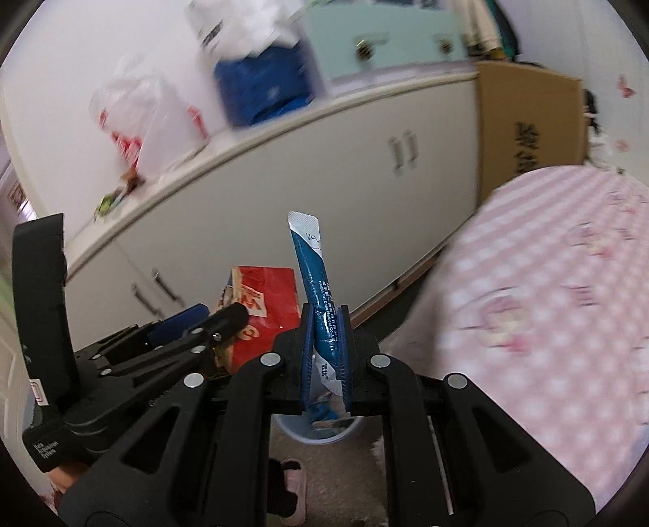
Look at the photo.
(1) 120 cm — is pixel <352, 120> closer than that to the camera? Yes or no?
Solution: yes
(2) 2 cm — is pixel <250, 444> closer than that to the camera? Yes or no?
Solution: no
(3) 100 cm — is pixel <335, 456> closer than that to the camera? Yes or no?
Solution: yes
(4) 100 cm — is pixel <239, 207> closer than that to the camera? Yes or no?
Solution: yes
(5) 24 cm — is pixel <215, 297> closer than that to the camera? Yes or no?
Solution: no
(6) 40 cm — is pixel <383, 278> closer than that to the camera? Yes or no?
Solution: no
